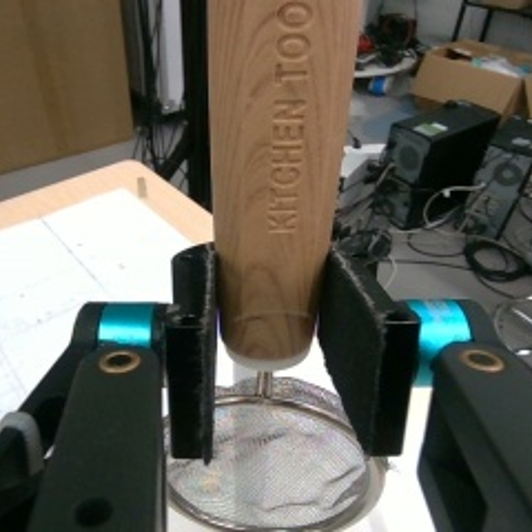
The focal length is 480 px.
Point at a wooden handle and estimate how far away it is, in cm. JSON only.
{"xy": [282, 41], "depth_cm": 7.4}
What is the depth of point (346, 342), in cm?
8.7
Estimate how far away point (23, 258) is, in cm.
61.7
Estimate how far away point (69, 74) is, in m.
2.037
